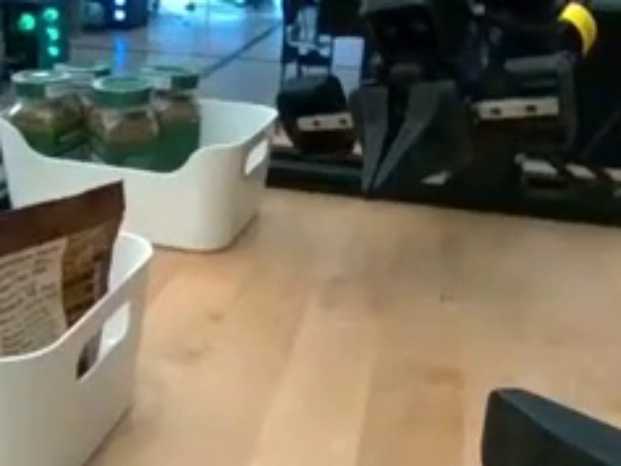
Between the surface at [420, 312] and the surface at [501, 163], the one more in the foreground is the surface at [420, 312].
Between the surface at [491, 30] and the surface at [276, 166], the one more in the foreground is the surface at [491, 30].
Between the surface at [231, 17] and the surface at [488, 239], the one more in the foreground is the surface at [488, 239].
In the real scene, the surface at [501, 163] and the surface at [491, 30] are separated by 183 mm, point to point.
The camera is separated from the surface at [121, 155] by 624 mm.
